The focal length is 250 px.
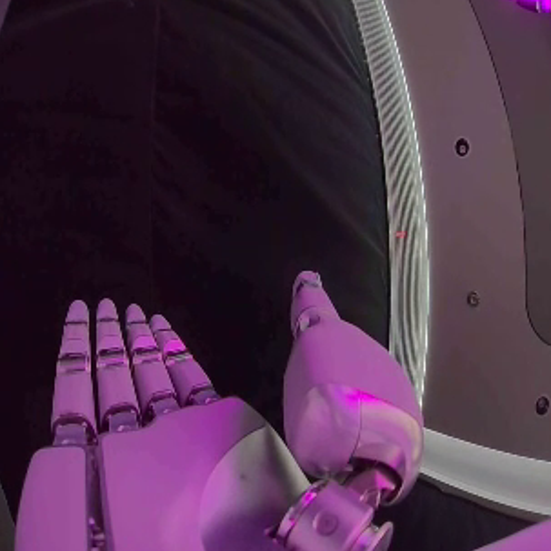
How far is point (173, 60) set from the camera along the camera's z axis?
0.584 meters

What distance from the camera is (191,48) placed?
62.2 cm

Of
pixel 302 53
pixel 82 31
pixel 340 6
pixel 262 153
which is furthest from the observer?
pixel 340 6

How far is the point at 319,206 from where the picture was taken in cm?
98.2

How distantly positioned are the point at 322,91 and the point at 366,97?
0.528m

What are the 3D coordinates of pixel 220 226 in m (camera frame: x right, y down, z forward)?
(-0.159, -0.115, 0.696)

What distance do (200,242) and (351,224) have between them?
75.8 cm

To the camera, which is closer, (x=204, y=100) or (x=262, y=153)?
(x=204, y=100)

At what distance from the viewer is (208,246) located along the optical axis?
2.201 feet

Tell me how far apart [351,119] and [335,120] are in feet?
0.606

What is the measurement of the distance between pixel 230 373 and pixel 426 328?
1.320 metres

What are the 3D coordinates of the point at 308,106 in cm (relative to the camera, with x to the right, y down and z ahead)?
(16.4, -58.3, 97.4)

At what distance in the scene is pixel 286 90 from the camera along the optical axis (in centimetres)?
89.1

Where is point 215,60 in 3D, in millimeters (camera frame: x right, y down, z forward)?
(-177, -581, 679)

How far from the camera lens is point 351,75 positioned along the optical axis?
4.206 feet

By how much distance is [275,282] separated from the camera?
0.825 metres

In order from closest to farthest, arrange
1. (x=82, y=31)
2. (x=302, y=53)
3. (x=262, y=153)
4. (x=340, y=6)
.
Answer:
(x=82, y=31), (x=262, y=153), (x=302, y=53), (x=340, y=6)

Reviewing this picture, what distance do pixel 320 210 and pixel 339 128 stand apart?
0.412m

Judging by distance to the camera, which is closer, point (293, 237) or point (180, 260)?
point (180, 260)

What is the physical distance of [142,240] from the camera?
55.0 cm

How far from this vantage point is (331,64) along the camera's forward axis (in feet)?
3.744

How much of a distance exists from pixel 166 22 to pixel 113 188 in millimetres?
492

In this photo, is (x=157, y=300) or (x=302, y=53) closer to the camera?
(x=157, y=300)
